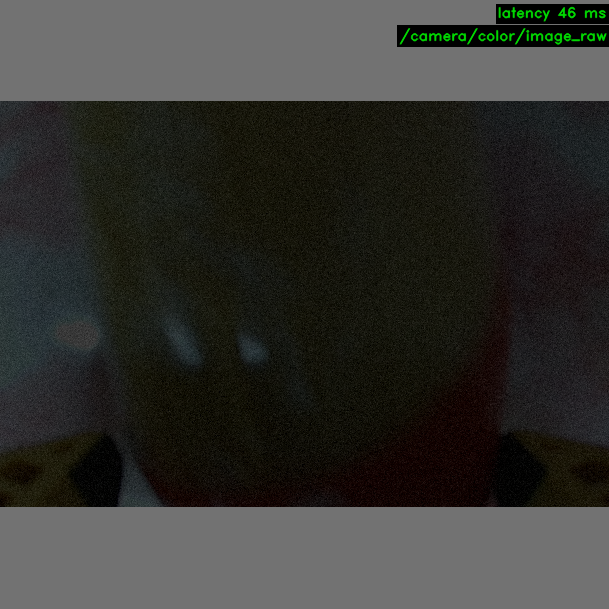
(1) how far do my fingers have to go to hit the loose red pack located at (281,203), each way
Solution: 6mm to the left, 63mm up, 2mm forward.
